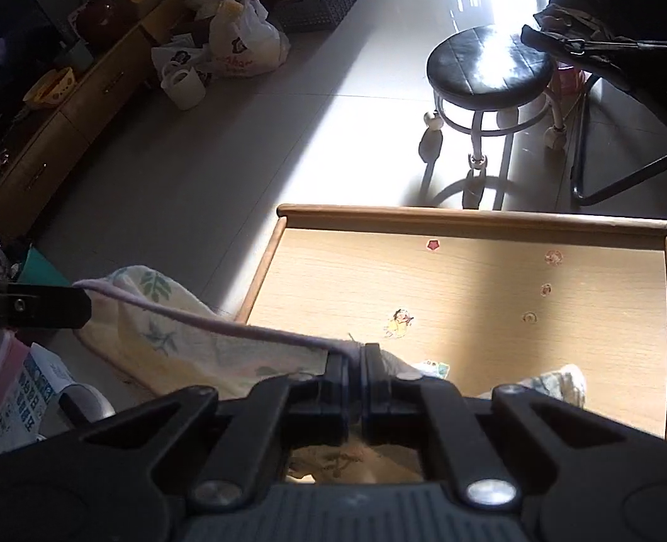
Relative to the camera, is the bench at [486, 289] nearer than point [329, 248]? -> Yes.
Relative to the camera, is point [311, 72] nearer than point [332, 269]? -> No.
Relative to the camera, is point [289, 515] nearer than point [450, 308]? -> Yes.
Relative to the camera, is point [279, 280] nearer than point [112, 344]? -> No.
